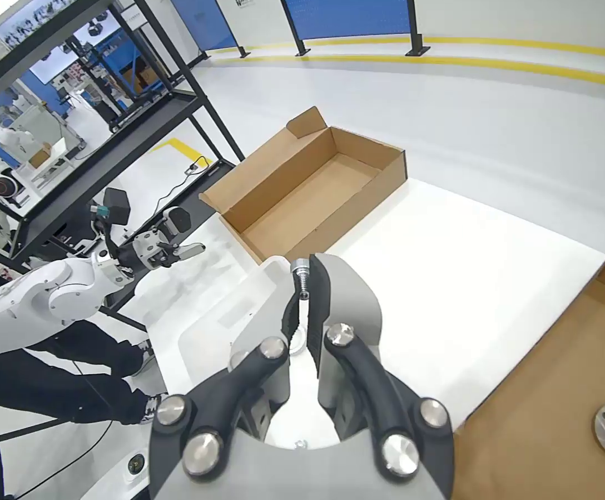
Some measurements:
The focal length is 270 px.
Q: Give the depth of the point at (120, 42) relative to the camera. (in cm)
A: About 348.1 centimeters.
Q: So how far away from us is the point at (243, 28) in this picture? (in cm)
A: About 316.2 centimeters.
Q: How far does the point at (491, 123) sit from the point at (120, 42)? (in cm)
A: About 451.2 centimeters.
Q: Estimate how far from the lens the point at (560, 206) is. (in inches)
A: About 36.7 inches.
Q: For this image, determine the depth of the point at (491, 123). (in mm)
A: About 1281 millimeters.
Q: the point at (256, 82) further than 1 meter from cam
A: Yes.
